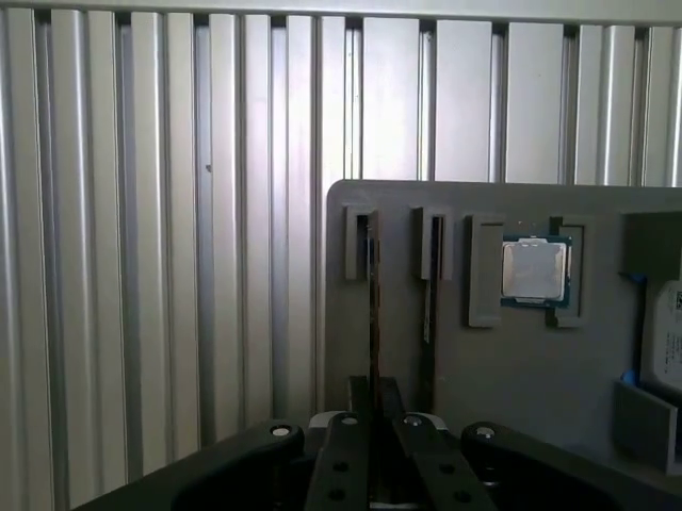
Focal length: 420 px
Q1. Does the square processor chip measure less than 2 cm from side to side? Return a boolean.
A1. False

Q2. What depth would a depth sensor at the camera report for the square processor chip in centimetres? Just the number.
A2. 21.4

